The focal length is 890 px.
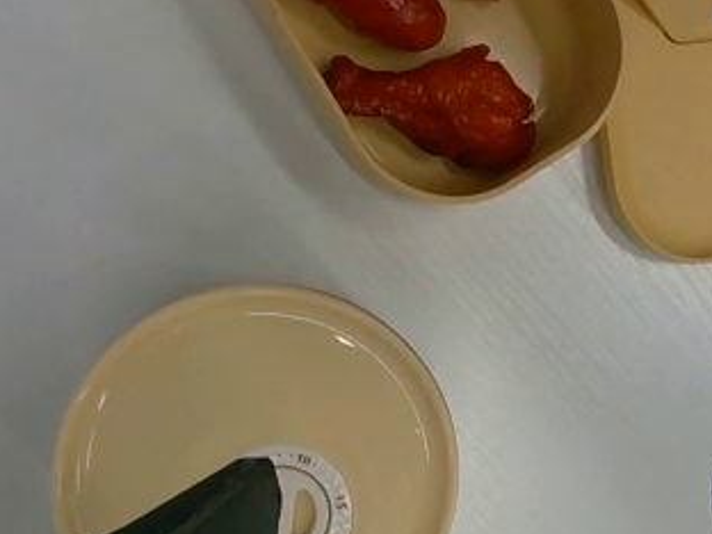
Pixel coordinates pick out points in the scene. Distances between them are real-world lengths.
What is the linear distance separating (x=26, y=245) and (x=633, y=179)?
21.6 cm

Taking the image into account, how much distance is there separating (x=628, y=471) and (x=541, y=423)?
1.70 inches

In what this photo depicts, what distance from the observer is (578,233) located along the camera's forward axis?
1.107ft

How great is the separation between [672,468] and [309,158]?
188mm

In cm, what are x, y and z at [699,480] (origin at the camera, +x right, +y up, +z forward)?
(14.1, -8.8, 34.7)

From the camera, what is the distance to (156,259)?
1.051ft

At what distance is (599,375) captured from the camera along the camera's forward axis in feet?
1.116

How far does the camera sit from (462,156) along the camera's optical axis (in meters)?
0.315

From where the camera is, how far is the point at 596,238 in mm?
338

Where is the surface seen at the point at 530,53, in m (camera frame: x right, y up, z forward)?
(0.064, 0.078, 0.330)

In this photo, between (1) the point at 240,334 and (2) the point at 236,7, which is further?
(2) the point at 236,7

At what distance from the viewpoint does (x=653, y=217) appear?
1.100ft

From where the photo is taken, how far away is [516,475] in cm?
33.8

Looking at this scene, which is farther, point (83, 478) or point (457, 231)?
point (457, 231)

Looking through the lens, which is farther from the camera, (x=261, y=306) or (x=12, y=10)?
(x=12, y=10)

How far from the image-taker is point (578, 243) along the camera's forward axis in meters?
0.338

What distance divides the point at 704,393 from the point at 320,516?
17.5 centimetres

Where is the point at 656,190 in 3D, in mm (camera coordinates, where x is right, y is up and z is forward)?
(115, 30, 335)

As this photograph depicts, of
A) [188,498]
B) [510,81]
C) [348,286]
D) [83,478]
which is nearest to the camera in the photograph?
[188,498]

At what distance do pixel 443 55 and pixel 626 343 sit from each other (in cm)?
12.9

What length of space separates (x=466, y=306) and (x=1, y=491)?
0.175 meters

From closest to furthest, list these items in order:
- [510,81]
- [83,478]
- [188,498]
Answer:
[188,498] < [83,478] < [510,81]

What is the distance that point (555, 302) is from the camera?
1.107 feet
